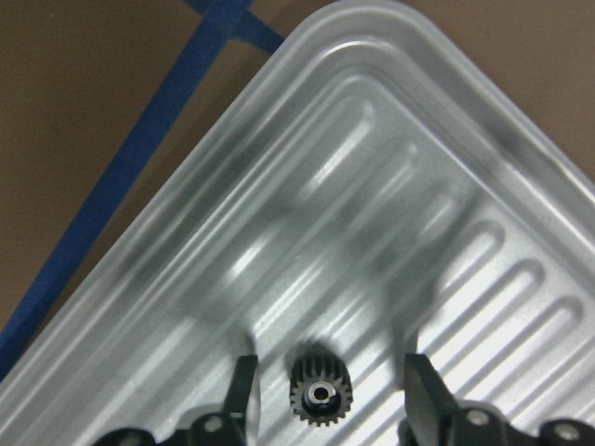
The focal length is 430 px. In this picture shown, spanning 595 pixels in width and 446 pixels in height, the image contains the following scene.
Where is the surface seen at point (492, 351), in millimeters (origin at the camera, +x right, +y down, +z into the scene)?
(68, 45, 153)

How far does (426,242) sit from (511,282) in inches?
1.31

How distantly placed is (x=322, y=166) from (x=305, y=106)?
0.020m

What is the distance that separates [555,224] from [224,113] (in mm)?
115

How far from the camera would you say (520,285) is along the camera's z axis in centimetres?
14.8

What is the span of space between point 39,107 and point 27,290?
6.3 cm

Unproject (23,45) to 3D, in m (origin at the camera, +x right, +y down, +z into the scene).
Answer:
(-0.088, -0.057, 0.136)

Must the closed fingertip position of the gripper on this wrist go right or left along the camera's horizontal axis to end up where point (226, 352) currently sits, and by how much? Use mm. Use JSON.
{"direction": "left", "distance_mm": 38}

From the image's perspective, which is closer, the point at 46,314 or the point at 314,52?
the point at 314,52

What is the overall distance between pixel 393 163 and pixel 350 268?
1.49 inches

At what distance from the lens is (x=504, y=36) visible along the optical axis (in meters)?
0.135

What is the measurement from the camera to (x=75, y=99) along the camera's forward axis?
0.457 ft

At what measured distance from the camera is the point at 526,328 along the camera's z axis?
0.495 feet

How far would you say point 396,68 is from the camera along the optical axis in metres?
0.135

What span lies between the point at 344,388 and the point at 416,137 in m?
0.086

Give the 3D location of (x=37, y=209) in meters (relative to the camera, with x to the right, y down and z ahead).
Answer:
(-0.089, -0.005, 0.146)

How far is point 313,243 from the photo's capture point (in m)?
0.146

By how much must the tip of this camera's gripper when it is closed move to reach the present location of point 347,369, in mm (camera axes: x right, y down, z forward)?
(5, -6, -8)

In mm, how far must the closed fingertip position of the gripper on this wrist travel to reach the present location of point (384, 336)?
27

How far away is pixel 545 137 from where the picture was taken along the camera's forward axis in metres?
0.140

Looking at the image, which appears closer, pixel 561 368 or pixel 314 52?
pixel 314 52

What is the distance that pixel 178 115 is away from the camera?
0.140 metres

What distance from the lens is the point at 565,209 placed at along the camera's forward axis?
5.60 inches
